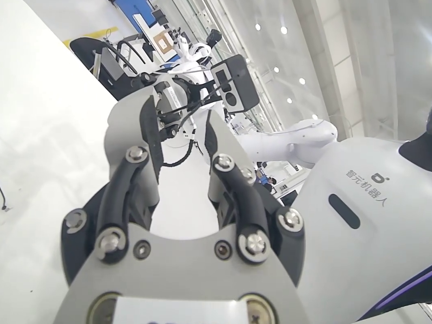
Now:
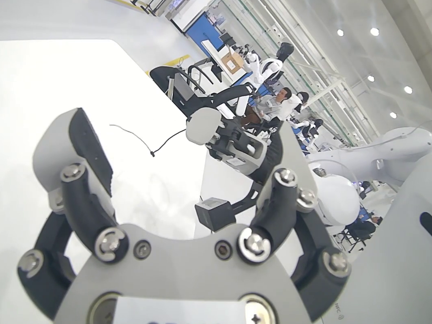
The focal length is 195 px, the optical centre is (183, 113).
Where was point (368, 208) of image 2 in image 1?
[268, 174]
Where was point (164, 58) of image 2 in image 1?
[87, 27]
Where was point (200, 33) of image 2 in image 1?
[131, 4]
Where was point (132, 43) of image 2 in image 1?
[47, 4]
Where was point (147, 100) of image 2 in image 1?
[69, 80]
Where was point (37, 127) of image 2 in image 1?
out of view
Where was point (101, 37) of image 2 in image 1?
out of view
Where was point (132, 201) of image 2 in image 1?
[53, 211]
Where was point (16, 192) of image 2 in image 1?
out of view
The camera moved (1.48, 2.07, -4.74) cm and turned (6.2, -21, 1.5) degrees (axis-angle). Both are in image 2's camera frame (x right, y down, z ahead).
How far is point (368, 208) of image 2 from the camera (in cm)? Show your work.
Match in image 1: (268, 174)
Lens distortion: too large to triangulate
Estimated depth ~ 473.4 cm
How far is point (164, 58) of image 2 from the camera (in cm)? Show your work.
Match in image 1: (87, 27)
Lens distortion: small
Corrected for the turn = (87, 27) rotated by (-6.2, 21, -1.5) degrees = (166, 60)
Disparity in x = 166 - 164 = 2 px, too small to triangulate
Estimated depth ~ 330.2 cm
